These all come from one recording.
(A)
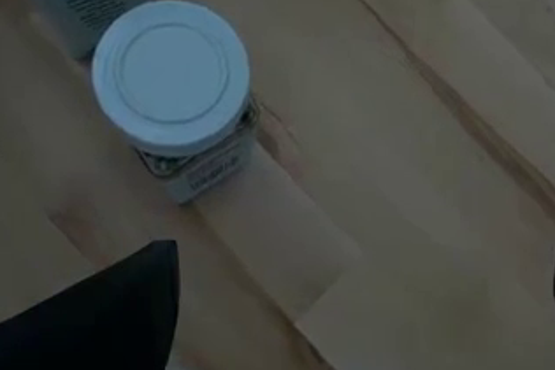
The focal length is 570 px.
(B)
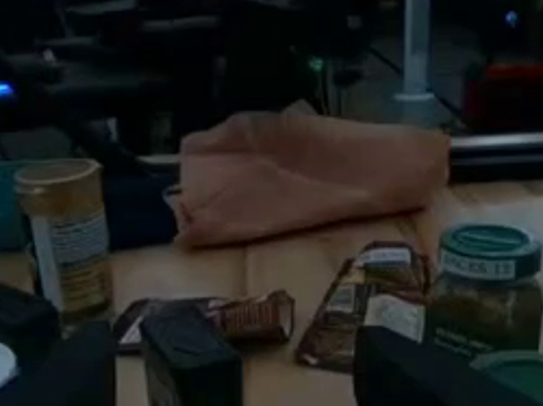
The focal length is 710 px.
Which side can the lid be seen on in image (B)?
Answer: right
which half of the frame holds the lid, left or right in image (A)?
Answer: left
